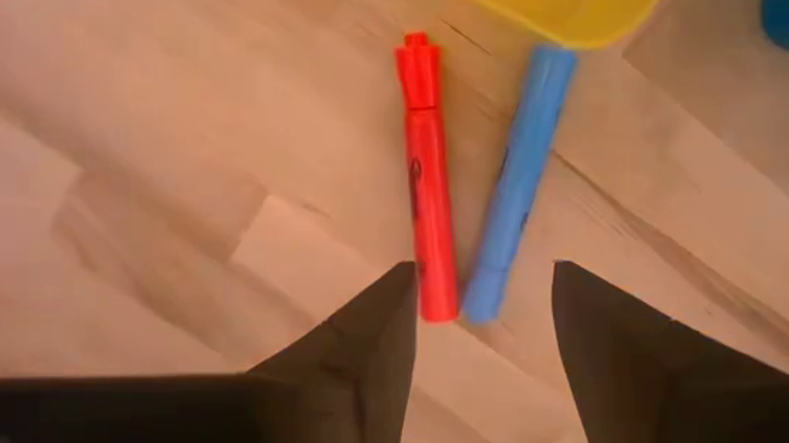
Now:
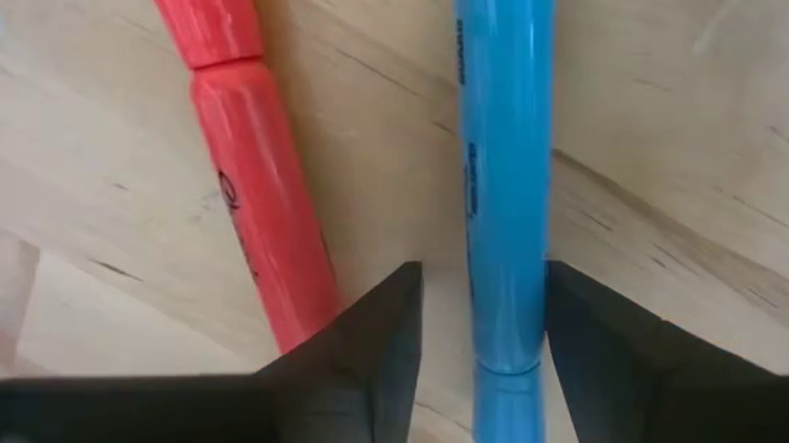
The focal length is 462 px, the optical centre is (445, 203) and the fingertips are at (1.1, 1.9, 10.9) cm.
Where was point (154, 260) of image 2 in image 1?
[340, 205]
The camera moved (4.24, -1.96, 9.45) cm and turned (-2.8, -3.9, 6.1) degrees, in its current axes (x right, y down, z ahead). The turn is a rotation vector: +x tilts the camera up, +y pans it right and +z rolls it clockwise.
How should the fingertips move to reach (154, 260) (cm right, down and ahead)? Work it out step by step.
Match in image 1: (340, 205)
Lens distortion: small
Without the rotation = (340, 205) rotated by (2.8, 3.9, -6.1) degrees = (372, 192)
Parallax in x = 372 − 154 = 218 px
Pixels from centre = 372 − 445 = -73 px
Depth = (focal length × move right − pixels from centre × move ahead) ÷ parallax = (462 × 4.24 − (-73) × 9.45) ÷ 218 = (1958.88 − (-689.85)) ÷ 218 = 2648.73 ÷ 218 = 12.2 cm
Right of the camera = (x − centre x) × depth ÷ focal length = (154 − 445) × 12.2 ÷ 462 = -7.7 cm
Down from the camera = (y − centre y) × depth ÷ focal length = (260 − 203) × 12.2 ÷ 462 = 1.5 cm
Offset = (right, down, depth) − fingertips = (-7.7, 1.5, 12.2) − (1.1, 1.9, 10.9) = (-8.8, -0.4, 1.3) cm
Between the fingers? no
